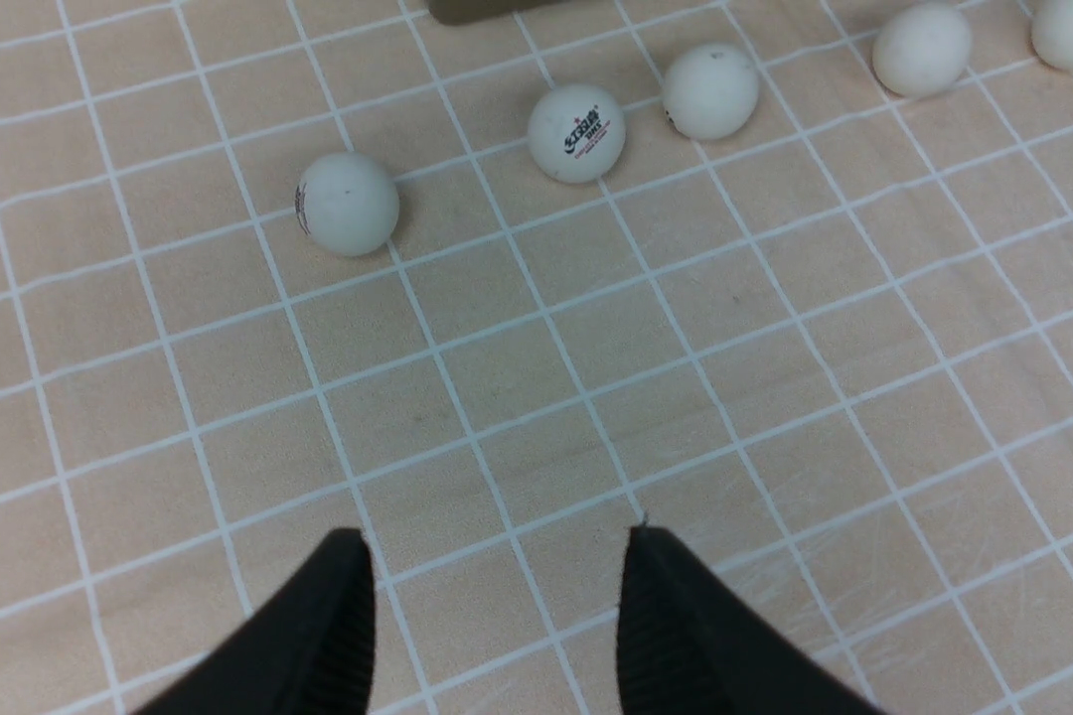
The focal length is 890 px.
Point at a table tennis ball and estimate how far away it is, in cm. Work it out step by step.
Position in the image: (577, 130)
Edge pixels: (576, 84), (576, 183)
Size in pixels = 183 - 84 = 99 px
True size ~ 3.8 cm
Distance = focal length * true size / size in pixels = 890 * 3.8 / 99 = 34.2 cm
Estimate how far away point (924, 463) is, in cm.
35.0
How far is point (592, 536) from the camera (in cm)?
33.1
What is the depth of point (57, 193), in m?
0.367
